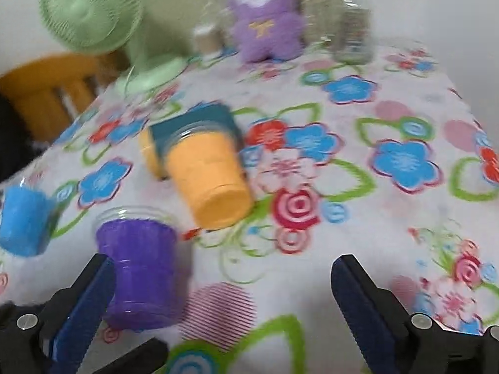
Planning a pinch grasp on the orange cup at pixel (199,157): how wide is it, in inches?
2.4 in
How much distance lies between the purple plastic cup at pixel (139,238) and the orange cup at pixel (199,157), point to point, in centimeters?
9.1 cm
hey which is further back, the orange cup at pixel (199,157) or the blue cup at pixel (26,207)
The blue cup
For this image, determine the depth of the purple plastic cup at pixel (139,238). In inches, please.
8.3 in
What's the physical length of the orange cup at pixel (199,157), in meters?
0.099 m
